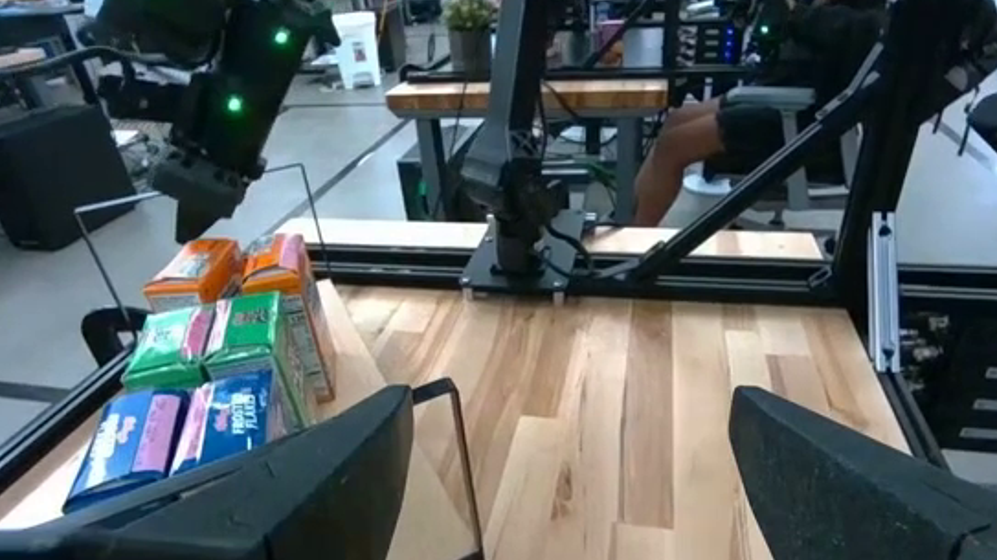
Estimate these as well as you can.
lateral delta fingertips to the orange box @ (197, 280)
Answer in a sentence.
I'd say 245 millimeters to the left.
how to center the jaws on the blue cereal box @ (241, 417)? left or right, up or down, how much
Answer in a sentence.
Shift 153 millimeters to the left and 96 millimeters down.
How much do the fingers need to go left or right to get in line with the green cereal box @ (250, 342)? Tell me briefly.
176 millimeters to the left.
How far forward of the tool tip is the green cereal box @ (250, 342), along the tool axis? Tell me briefly.
230 millimeters forward.
